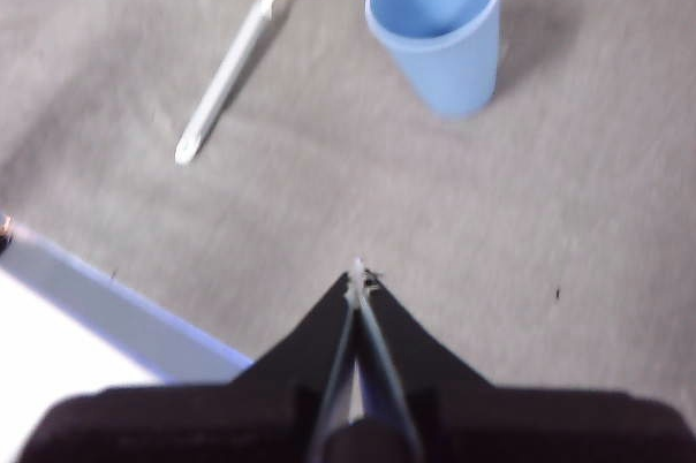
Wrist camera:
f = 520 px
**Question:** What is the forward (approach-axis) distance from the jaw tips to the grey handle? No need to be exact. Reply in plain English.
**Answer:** 36 cm along the approach axis.

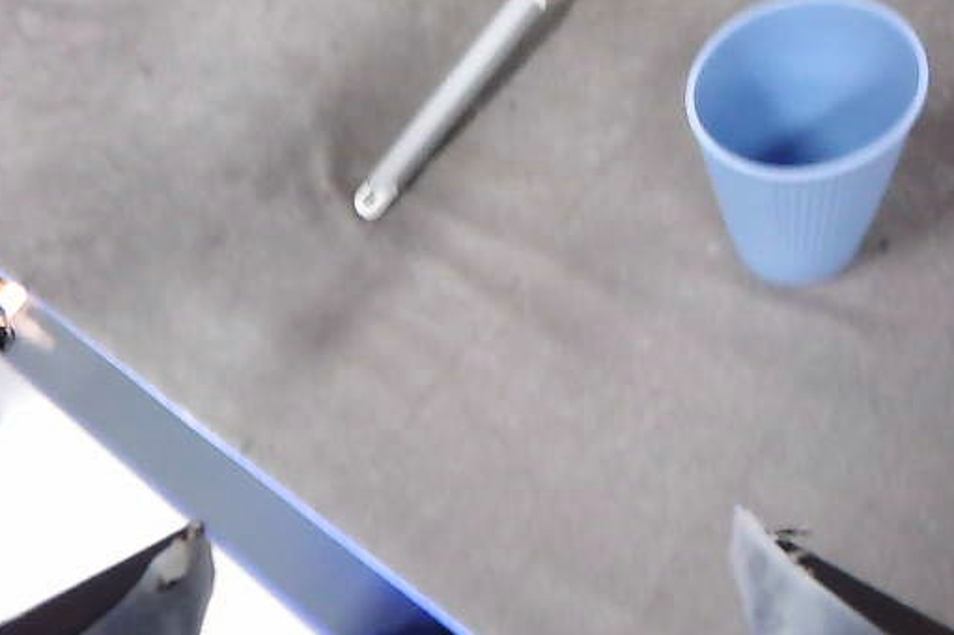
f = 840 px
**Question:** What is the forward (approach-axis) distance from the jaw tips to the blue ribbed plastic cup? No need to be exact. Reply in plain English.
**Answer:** 26 cm along the approach axis.

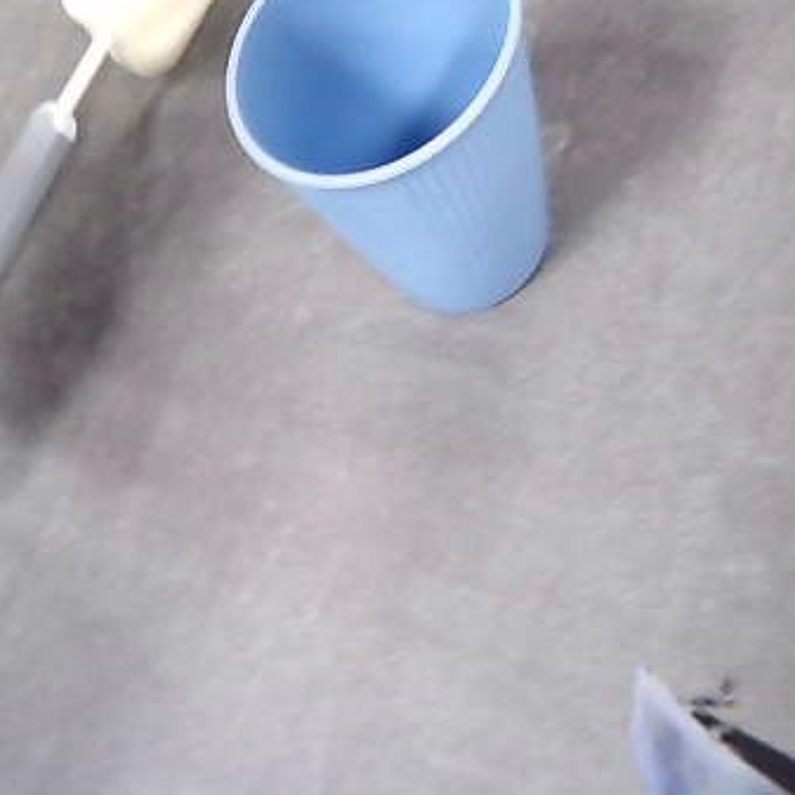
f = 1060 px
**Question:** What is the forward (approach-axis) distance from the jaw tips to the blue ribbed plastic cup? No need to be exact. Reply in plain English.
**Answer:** 25 cm along the approach axis.

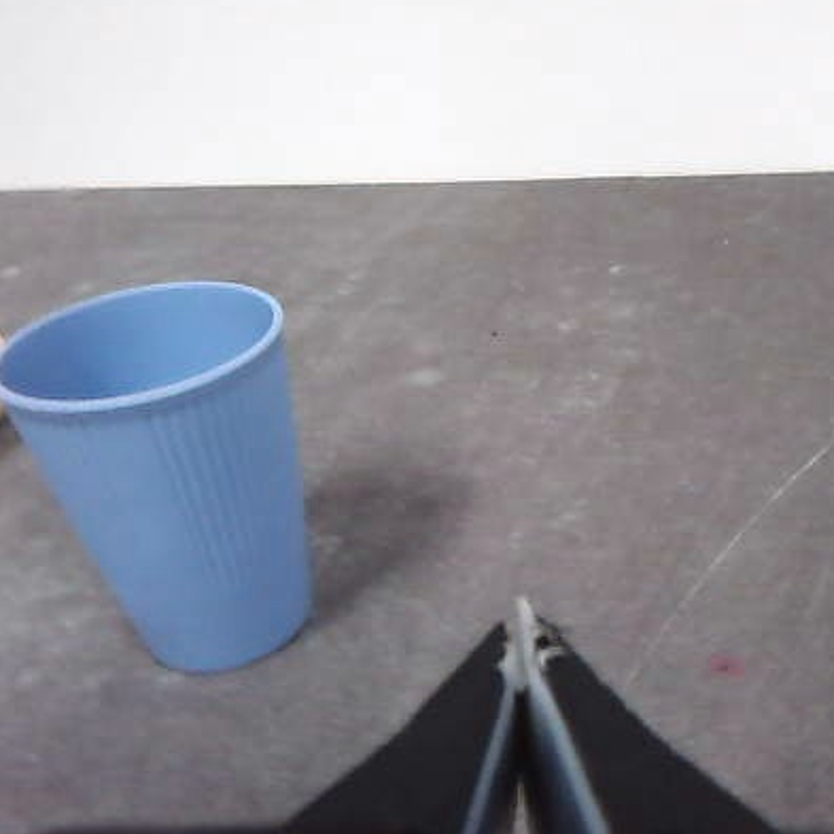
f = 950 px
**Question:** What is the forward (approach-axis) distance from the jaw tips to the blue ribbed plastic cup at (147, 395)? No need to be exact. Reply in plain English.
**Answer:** 12 cm along the approach axis.

